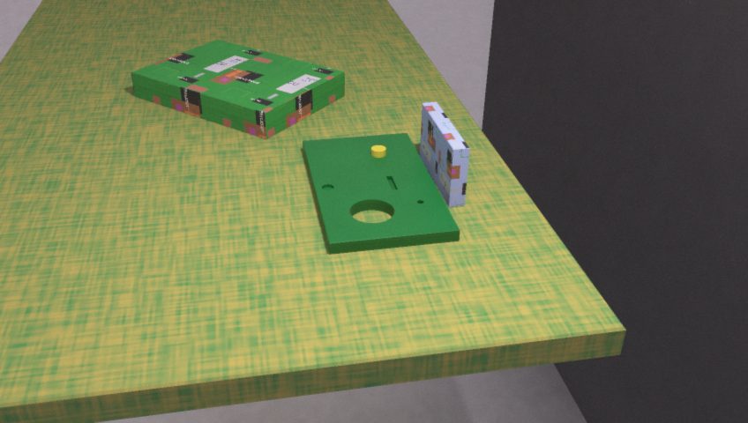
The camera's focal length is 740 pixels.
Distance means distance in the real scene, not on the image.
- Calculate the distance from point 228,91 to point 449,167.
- about 32.4 cm
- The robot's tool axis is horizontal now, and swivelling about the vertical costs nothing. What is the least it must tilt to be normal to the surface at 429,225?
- about 90°
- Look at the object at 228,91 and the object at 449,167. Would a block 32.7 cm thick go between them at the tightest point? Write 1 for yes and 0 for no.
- 0
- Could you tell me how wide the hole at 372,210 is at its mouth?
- about 4.3 cm
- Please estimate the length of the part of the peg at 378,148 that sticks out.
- about 0.7 cm
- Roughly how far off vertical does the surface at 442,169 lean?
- about 0°
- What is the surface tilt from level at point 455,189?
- about 90°
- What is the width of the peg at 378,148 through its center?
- about 1.6 cm
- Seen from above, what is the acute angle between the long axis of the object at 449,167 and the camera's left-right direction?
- about 78°
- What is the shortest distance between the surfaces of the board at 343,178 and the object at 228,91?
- about 5.2 cm
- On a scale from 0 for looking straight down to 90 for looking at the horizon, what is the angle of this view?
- about 58°
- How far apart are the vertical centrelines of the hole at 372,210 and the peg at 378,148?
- about 11.9 cm
